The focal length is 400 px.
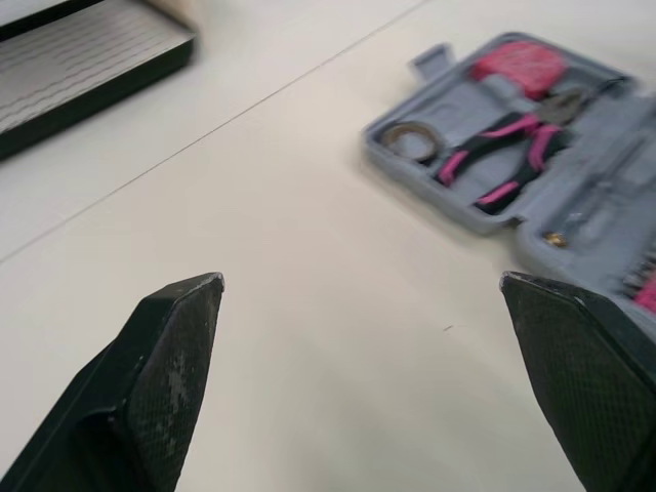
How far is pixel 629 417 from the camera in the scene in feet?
0.196

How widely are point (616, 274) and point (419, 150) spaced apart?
14.6 centimetres

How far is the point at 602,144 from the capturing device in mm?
282

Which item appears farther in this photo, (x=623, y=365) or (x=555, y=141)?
(x=555, y=141)

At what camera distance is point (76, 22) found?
0.421 meters

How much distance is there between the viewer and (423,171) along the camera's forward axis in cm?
27.7

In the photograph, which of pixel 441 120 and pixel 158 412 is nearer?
pixel 158 412

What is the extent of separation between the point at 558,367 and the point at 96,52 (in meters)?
0.467

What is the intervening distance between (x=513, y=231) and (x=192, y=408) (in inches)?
9.14

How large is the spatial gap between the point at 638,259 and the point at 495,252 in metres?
0.079

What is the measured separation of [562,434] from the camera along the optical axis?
77mm

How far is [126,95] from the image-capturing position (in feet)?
1.185

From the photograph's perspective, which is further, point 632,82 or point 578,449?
point 632,82

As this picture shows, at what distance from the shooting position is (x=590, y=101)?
0.309m

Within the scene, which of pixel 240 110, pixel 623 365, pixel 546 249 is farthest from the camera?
pixel 240 110

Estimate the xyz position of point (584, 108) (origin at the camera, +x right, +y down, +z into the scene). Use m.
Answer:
(0.193, -0.106, 0.305)

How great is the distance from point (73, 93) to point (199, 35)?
149mm

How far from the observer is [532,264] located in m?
0.238

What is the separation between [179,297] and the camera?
0.244 ft

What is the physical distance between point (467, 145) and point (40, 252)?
0.305 meters

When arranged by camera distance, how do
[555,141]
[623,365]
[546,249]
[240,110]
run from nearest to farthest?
1. [623,365]
2. [546,249]
3. [555,141]
4. [240,110]

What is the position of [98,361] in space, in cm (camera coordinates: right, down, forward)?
(-3.5, 1.7, 6.1)

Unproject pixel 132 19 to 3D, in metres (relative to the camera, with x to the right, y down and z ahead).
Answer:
(-0.206, -0.237, 0.417)
